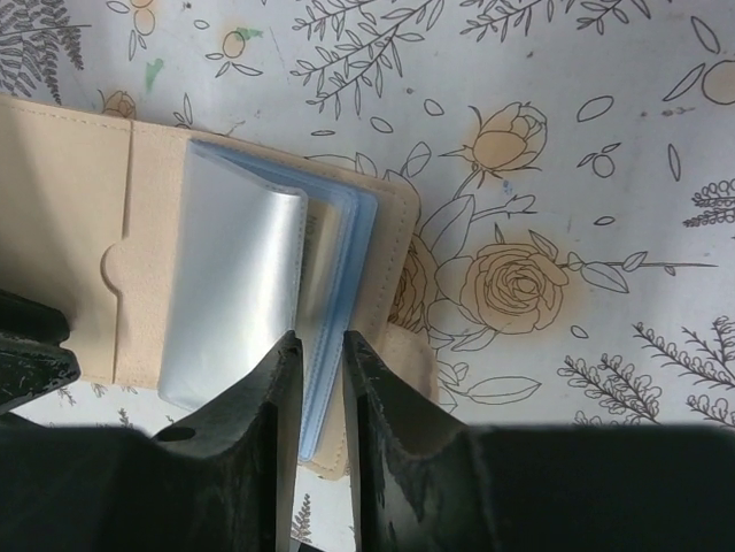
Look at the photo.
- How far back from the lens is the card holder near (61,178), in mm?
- 165 mm.
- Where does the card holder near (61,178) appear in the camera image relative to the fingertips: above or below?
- Above.
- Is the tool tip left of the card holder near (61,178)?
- No.
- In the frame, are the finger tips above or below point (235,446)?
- Above.
